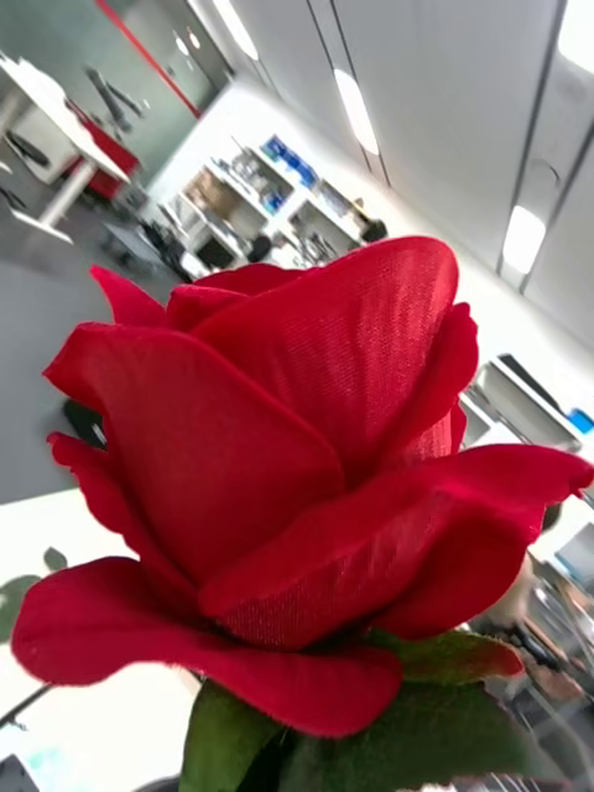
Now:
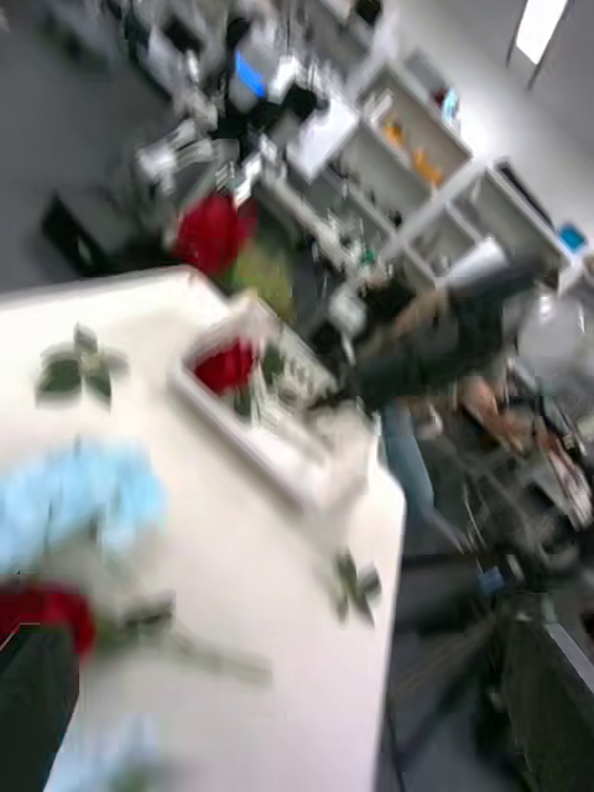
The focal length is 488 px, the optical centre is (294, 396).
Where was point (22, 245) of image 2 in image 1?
[41, 425]
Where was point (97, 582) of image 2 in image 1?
out of view
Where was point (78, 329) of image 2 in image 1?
[49, 545]
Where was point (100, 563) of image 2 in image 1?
out of view
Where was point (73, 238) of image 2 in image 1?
[91, 419]
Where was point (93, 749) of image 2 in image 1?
out of view
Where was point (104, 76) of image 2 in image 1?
[147, 280]
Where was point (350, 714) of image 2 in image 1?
out of view
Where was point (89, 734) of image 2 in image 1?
out of view
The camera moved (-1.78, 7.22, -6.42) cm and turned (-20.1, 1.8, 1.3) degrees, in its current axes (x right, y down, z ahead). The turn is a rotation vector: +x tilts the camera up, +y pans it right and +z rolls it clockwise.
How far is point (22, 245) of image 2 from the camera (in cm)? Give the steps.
Match in image 1: (41, 425)
Lens distortion: small
Without the rotation = (41, 425) rotated by (20.1, -1.8, -1.3) degrees = (9, 255)
Disparity in x = 9 − 22 = -13 px
Pixels from centre = 9 − 294 = -285 px
Depth = (focal length × move right − pixels from centre × move ahead) / disparity = (488 × (-1.78) − (-285) × (-6.42)) / (-13) = (-868.64 − 1829.7) / (-13) = -2698.34 / (-13) = 207.6 cm
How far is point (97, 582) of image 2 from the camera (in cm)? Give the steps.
Match in image 1: out of view, so can't triangulate
Depth ≈ 47.1 cm
